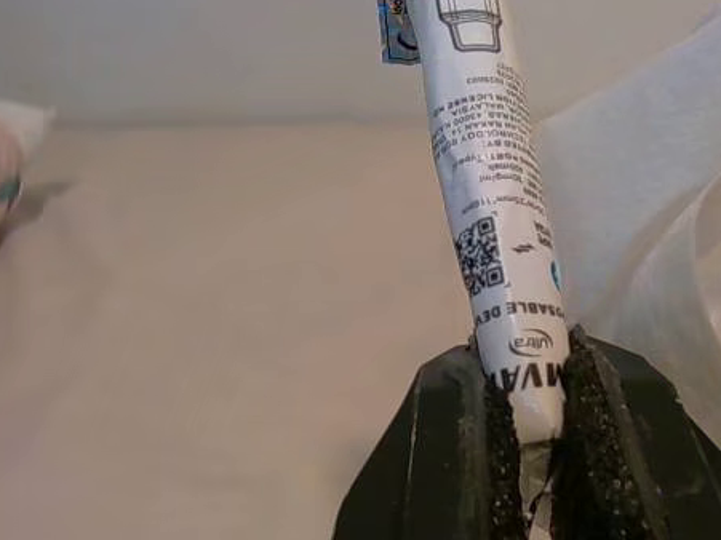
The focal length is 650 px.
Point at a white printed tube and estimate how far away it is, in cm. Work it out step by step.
Position in the image: (478, 114)
Edge pixels: (443, 189), (538, 172)
Apparent size = √((538 − 443)² + (189 − 172)²) = 97 px
Physical size ≈ 1.6 cm
Distance from the camera = focal length × physical size ÷ apparent size = 650 × 1.6 ÷ 97 = 10.7 cm
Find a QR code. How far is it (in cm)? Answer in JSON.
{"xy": [475, 245], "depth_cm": 9.8}
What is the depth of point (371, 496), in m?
0.07
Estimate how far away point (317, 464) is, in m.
0.37
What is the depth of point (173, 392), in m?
0.43
